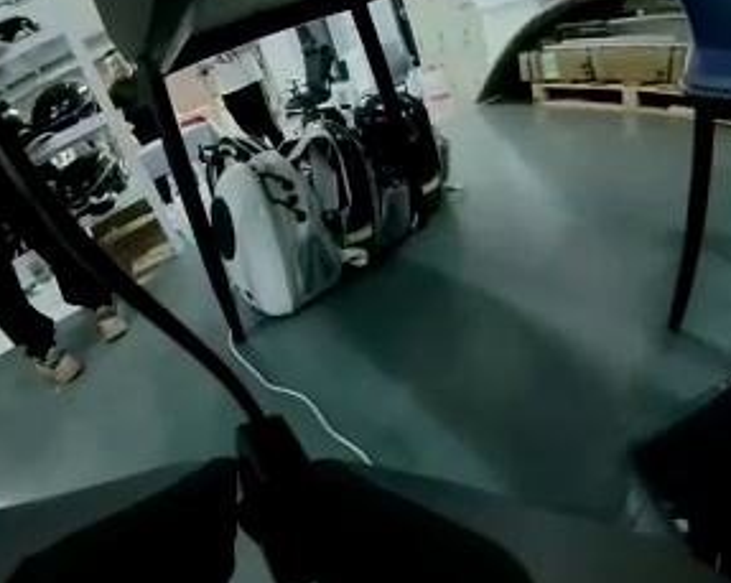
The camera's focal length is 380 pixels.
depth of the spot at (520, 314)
about 81.1 cm
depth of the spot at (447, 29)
about 285.7 cm
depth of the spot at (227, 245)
about 93.7 cm
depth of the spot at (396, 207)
about 108.6 cm
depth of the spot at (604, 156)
about 129.4 cm
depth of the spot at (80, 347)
about 117.8 cm
